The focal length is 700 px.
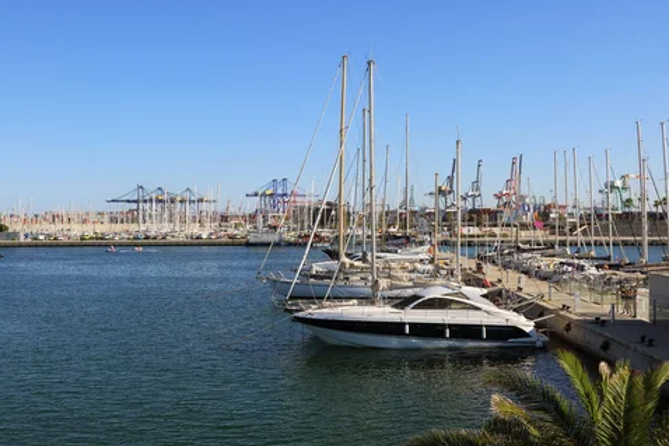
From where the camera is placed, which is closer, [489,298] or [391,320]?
[391,320]

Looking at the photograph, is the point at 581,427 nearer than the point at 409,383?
Yes

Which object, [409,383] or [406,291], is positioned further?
[406,291]

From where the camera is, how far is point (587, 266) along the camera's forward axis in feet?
182

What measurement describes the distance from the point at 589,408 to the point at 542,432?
0.78 metres

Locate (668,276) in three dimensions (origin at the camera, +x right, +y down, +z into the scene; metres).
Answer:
(13.06, 2.09, 27.03)

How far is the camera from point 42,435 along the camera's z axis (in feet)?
64.7

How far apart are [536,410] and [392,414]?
11.7m

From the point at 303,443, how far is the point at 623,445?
37.6ft

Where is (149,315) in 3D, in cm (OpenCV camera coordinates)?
(-1167, 583, 4477)

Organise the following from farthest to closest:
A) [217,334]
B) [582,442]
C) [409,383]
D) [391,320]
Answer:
[217,334], [391,320], [409,383], [582,442]

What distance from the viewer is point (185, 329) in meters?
38.7

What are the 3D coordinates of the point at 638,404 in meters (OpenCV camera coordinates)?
(3.93, 2.35, 8.93)

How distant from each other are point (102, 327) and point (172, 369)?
13.1 m

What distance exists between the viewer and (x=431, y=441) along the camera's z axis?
9566mm

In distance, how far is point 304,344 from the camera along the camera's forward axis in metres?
32.3

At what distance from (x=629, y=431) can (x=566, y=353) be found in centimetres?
169

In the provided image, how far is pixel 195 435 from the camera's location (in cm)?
1952

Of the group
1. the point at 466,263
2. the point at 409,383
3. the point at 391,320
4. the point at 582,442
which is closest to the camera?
the point at 582,442

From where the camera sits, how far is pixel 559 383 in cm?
2470

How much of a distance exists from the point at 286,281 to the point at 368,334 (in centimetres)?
1942

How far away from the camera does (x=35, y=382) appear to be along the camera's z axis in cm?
2611

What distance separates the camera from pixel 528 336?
30153 mm
